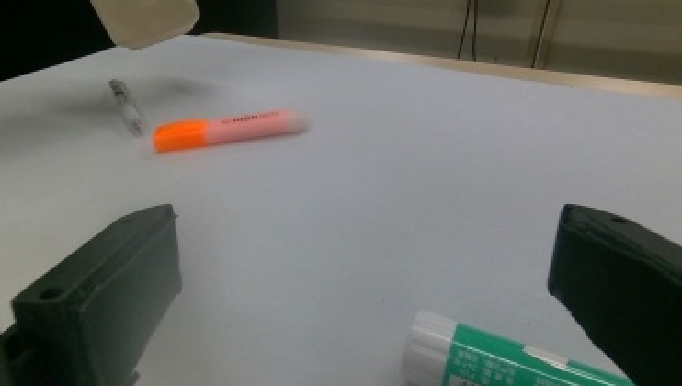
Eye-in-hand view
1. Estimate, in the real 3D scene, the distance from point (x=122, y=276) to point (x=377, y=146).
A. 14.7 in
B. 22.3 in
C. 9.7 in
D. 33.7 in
C
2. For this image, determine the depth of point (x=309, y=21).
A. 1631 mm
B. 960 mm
A
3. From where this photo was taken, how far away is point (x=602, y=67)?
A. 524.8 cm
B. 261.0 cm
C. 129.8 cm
C
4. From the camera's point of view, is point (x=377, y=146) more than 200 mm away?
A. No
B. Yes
B
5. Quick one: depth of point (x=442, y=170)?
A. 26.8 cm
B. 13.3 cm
A
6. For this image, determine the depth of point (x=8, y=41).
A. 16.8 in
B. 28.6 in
B
